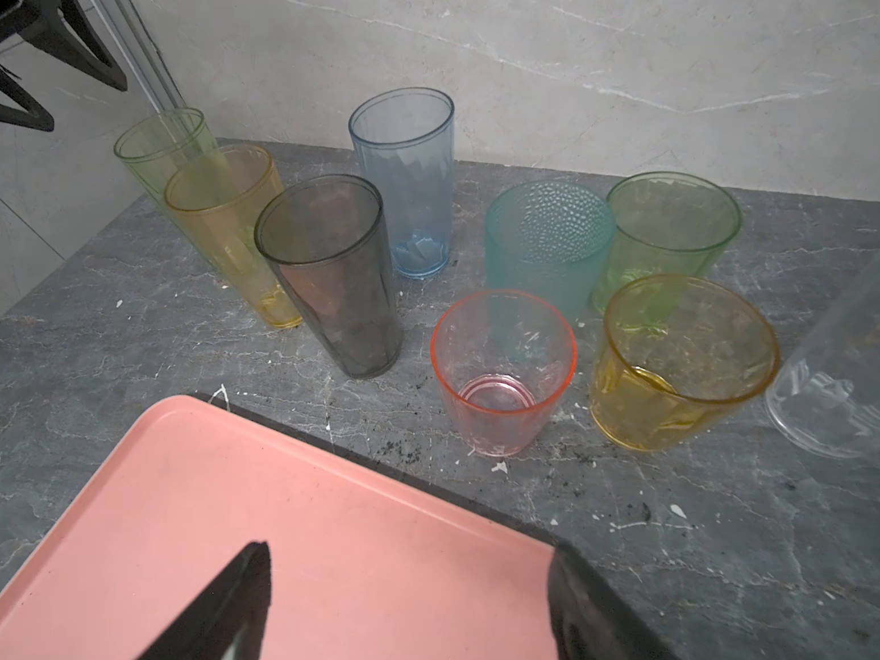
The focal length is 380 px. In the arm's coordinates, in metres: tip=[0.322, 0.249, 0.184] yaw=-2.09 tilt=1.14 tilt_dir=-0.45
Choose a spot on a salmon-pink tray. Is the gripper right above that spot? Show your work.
Salmon-pink tray: pixel (411, 588)
Where the gripper would land: (444, 618)
Error right in the picture ≈ -0.020 m
Error up in the picture ≈ 0.015 m
Picture right, in the arm's axes = (cos(yaw), sin(yaw)) = (cos(-2.09), sin(-2.09)) = (-0.496, -0.868)
Picture up, in the arm's axes = (-sin(yaw), cos(yaw)) = (0.868, -0.496)
Move = error right · picture right + error up · picture up = -0.020 · (-0.496, -0.868) + 0.015 · (0.868, -0.496) = (0.023, 0.010) m
New position = tip + move = (0.322, 0.249) + (0.023, 0.010) = (0.345, 0.259) m
Distance to move = √(0.023² + 0.010²) = 0.025 m
Lined up (within 0.02 m)? 0.025 ≥ 0.02, so no
